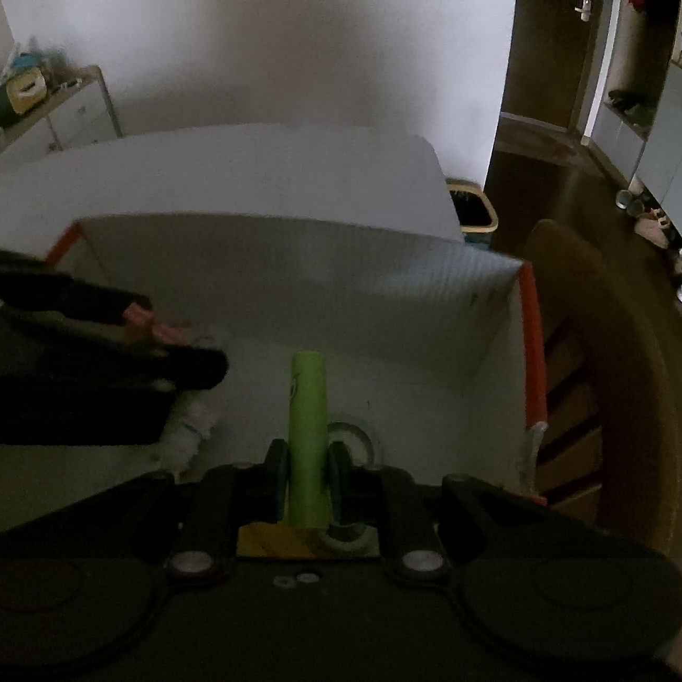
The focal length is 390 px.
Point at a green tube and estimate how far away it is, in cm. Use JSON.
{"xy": [310, 510], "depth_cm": 13.0}
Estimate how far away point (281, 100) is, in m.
1.011
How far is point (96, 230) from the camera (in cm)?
21.8
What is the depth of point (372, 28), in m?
0.774
